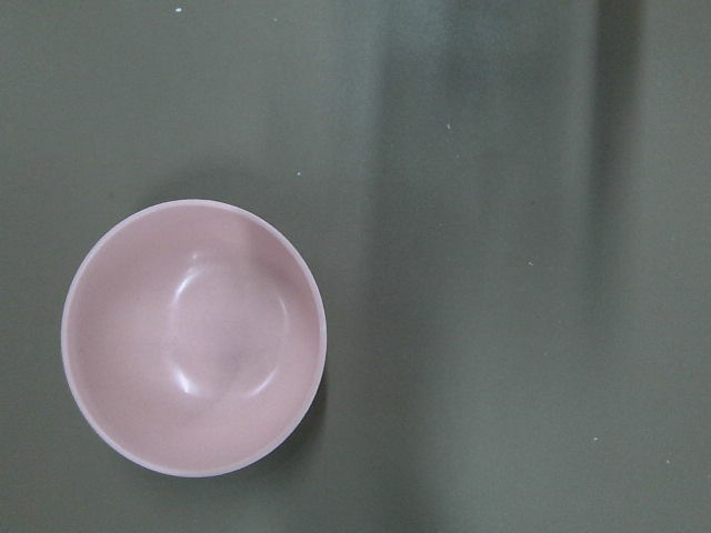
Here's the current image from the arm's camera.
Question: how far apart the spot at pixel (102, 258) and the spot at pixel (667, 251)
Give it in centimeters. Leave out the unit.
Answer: 29.9

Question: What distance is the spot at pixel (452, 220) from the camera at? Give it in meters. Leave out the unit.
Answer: 0.293

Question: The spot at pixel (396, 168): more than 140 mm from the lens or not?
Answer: yes

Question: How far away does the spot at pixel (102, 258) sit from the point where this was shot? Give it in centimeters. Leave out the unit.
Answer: 26.1

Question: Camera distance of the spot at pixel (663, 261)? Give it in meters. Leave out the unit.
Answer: 0.280

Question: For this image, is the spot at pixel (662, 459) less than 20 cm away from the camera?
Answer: no

